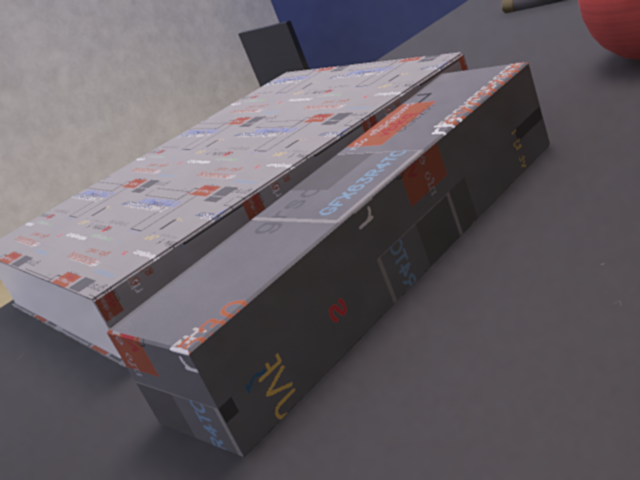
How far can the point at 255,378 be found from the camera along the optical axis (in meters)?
0.223

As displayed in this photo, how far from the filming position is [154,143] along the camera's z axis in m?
3.658

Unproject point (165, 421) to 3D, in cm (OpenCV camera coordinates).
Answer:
(-5.0, 5.9, 24.8)

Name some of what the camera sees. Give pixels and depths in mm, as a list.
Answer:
- box (328,259): 242 mm

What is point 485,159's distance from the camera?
0.300m

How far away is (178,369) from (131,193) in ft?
0.613

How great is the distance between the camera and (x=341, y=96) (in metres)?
0.399

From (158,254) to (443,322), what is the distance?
0.115 m

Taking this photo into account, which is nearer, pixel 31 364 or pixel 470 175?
pixel 470 175

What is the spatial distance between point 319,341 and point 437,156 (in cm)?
8.5

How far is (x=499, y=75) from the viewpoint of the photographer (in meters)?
0.316

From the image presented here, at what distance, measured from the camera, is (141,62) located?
359.3 cm

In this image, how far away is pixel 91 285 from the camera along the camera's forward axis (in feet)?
0.955

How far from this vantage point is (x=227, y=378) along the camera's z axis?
216 millimetres

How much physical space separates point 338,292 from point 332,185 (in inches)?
1.87

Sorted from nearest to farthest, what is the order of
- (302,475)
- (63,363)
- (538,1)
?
1. (302,475)
2. (63,363)
3. (538,1)

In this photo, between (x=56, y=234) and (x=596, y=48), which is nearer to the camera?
(x=56, y=234)

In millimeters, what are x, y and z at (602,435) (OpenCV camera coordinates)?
(66, 46, 180)
